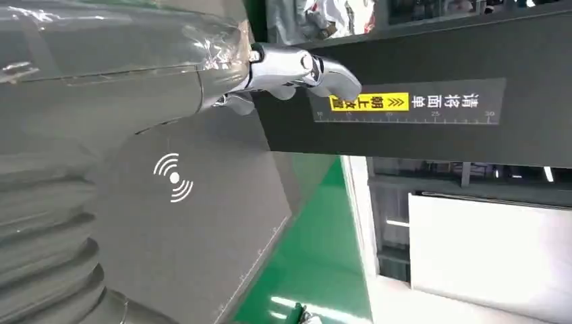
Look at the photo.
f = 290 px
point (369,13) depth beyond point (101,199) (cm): 35.5
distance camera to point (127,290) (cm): 27.7
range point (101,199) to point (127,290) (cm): 9.5
